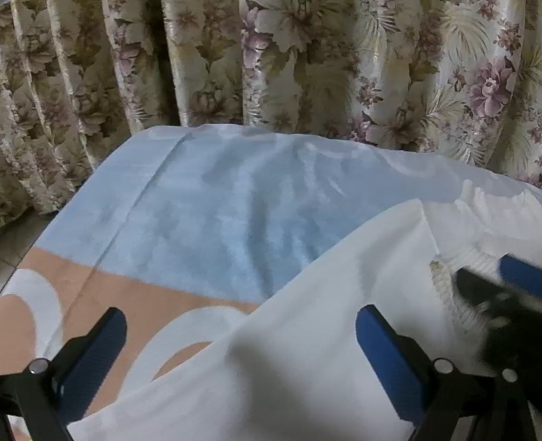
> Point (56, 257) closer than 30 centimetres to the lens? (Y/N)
Y
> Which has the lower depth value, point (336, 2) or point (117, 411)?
point (117, 411)
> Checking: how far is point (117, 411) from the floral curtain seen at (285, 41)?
48.7 centimetres
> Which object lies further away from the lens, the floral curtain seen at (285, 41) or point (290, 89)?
point (290, 89)
